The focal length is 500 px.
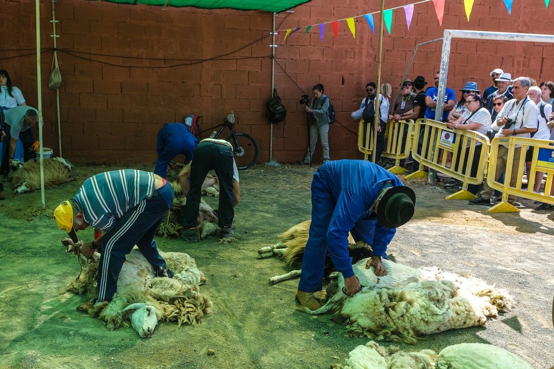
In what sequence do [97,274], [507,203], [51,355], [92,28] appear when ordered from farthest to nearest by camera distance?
[92,28]
[507,203]
[97,274]
[51,355]

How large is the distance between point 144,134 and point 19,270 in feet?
18.9

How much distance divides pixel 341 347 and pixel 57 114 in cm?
792

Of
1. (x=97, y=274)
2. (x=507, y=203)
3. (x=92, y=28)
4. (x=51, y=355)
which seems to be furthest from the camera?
(x=92, y=28)

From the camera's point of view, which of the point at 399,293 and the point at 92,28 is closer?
the point at 399,293

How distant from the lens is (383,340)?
329 cm

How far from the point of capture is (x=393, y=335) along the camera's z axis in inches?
130

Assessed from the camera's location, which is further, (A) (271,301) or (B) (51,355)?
(A) (271,301)

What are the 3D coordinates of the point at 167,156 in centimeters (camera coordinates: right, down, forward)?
(-135, -35, 611)

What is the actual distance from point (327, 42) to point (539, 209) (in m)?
5.45

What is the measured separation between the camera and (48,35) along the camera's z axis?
905 cm

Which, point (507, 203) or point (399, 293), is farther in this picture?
point (507, 203)

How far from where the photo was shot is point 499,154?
7031mm

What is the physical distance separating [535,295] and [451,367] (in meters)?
1.77

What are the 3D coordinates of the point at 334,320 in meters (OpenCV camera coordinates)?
(0.41, 0.97, 3.57)

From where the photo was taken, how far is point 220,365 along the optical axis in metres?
3.00

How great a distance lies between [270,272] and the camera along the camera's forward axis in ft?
14.8

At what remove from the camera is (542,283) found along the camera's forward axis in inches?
171

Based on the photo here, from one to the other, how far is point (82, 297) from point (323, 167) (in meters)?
2.11

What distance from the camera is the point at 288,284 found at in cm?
425

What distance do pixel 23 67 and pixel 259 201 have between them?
530 cm

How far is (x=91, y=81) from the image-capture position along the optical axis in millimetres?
9414

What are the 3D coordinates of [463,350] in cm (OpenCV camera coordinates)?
(103, 91, 273)
